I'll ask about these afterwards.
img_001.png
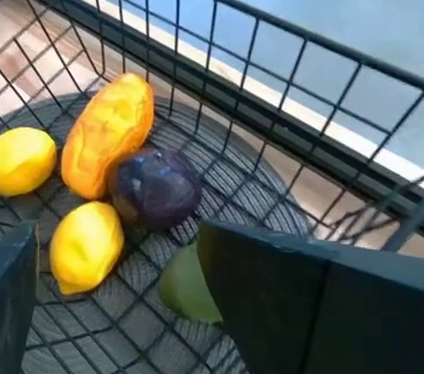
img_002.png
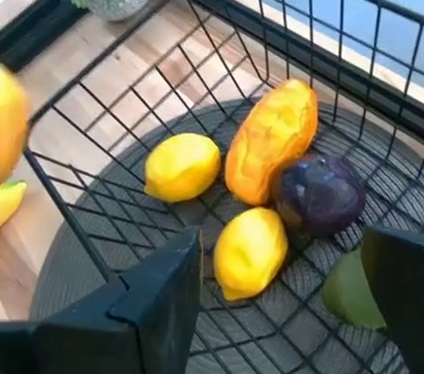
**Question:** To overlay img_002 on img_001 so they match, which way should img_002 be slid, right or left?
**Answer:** left

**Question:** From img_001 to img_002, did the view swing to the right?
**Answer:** no

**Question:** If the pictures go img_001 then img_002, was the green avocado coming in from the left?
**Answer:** yes

